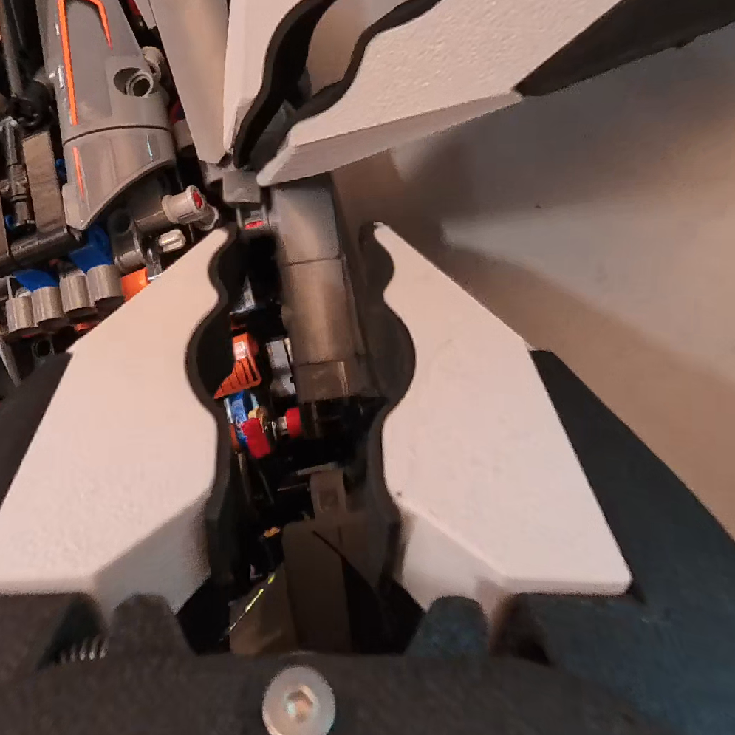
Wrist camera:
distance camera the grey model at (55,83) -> 12.8 centimeters.
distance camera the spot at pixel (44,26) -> 12.9 centimeters.
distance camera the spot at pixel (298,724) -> 5.6 centimeters.
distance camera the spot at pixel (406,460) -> 7.9 centimeters.
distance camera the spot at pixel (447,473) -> 7.8 centimeters.
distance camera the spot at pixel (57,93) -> 12.7 centimeters.
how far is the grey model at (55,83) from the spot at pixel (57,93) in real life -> 0.3 centimeters.
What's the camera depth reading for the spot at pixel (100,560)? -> 6.4 centimeters.
